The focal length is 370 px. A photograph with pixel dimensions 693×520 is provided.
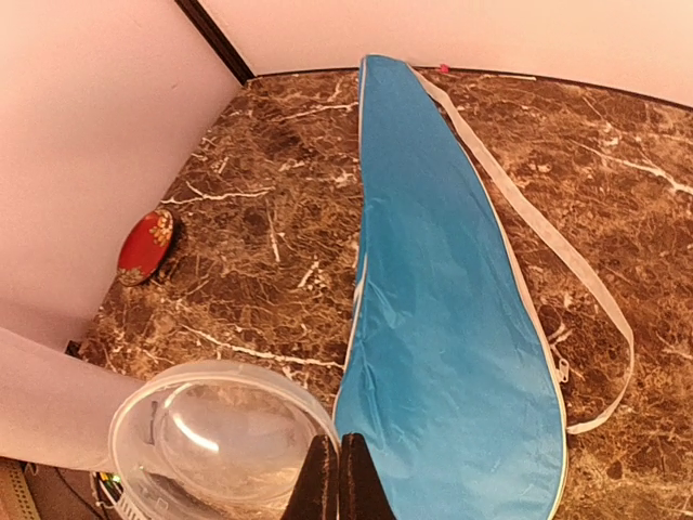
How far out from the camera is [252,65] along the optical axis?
30.46 inches

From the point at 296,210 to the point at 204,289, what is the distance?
176 mm

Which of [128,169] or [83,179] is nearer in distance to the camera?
[83,179]

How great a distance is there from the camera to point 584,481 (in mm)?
232

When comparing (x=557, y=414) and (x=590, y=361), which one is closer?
(x=557, y=414)

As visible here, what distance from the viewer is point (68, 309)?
606 millimetres

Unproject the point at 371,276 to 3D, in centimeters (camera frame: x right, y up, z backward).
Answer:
(3.7, -1.7, -38.2)

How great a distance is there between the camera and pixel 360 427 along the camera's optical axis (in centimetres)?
32.7

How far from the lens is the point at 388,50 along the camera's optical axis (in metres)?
0.574

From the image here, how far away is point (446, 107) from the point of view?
472 millimetres

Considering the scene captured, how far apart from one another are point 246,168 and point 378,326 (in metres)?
0.382

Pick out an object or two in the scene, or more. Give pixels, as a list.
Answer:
- clear cap [222,433]

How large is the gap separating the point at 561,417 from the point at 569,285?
131 millimetres

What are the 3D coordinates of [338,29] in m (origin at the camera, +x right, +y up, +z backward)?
(0.003, 0.414, -0.580)

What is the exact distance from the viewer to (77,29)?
0.474 metres

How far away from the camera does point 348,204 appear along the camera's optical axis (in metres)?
0.476

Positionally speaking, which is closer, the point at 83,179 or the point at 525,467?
the point at 525,467

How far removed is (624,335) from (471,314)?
15.6 centimetres
